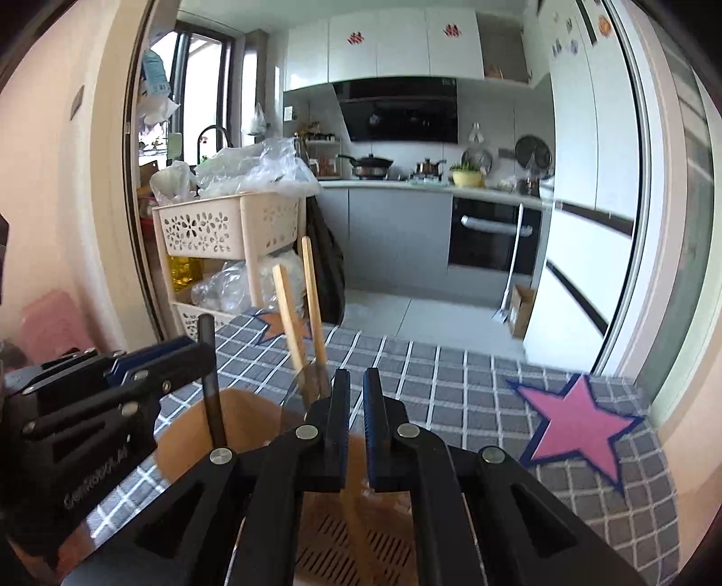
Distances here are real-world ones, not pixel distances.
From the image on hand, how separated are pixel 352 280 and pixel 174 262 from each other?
137.1cm

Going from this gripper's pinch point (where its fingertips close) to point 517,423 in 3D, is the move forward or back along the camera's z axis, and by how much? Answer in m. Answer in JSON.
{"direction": "forward", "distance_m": 0.138}

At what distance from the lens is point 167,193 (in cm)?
59.3

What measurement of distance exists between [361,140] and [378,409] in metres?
2.343

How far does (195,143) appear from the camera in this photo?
151.6 centimetres

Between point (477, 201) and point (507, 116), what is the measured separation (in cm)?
96.2

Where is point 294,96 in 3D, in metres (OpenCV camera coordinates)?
(-0.482, -1.737, 1.755)

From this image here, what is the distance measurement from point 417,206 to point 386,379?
1525mm

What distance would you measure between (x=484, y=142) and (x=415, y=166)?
620 millimetres

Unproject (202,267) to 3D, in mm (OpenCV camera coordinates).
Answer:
(-558, -150, 915)

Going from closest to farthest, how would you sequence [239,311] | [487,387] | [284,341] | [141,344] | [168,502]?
[168,502] < [487,387] < [284,341] < [239,311] < [141,344]

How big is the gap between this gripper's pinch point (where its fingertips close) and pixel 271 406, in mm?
59

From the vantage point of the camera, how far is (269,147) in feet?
1.720

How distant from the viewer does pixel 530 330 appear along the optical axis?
1.207 meters

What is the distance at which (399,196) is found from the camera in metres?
1.656

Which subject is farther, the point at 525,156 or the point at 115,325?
the point at 525,156

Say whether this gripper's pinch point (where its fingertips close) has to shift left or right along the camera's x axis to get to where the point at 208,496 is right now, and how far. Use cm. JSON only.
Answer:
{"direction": "left", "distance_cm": 3.8}

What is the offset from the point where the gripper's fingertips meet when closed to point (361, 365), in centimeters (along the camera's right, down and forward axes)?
(1.0, 4.5, 25.8)

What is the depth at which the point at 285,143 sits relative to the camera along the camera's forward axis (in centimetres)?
53.3

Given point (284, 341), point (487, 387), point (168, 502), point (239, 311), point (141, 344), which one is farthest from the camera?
point (141, 344)

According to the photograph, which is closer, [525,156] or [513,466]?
[513,466]

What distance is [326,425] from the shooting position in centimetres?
8.7

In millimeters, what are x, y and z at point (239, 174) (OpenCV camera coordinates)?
(-253, -297, 531)

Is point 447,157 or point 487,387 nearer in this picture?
point 487,387

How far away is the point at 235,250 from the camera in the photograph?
573mm

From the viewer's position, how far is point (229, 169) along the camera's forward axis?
0.528m

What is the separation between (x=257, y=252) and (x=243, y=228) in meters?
0.067
